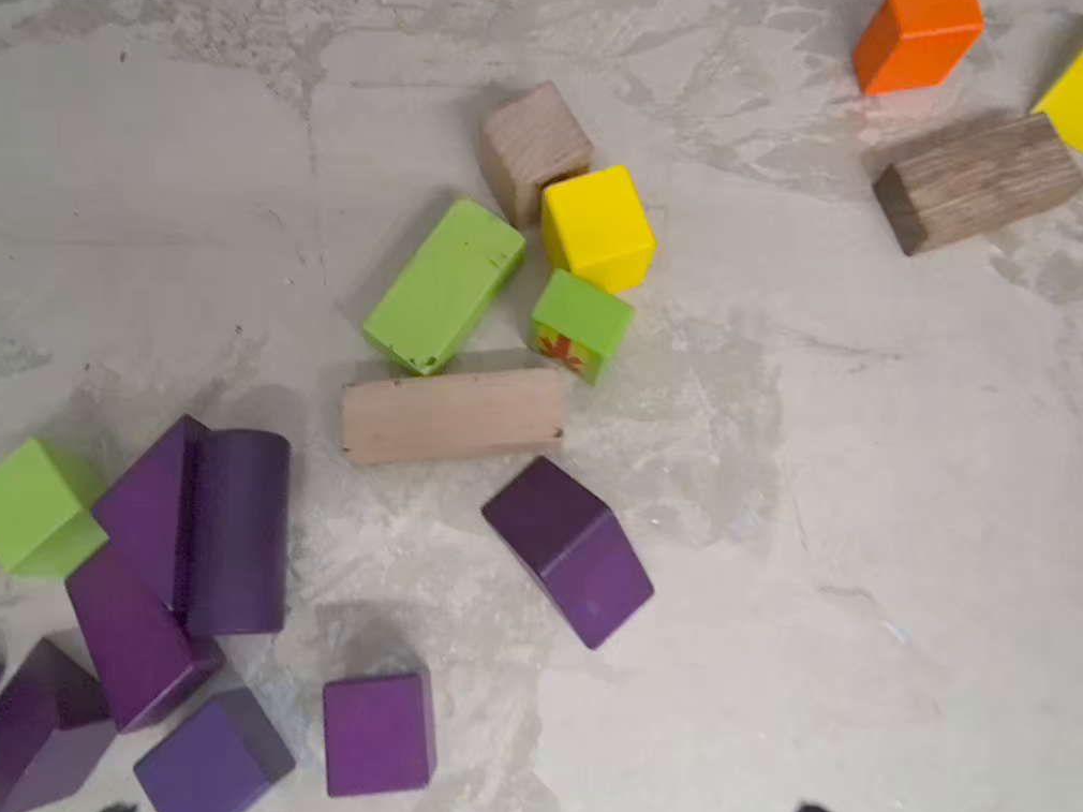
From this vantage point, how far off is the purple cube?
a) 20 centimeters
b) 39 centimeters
a)
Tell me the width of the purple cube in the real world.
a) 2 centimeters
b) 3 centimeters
b)
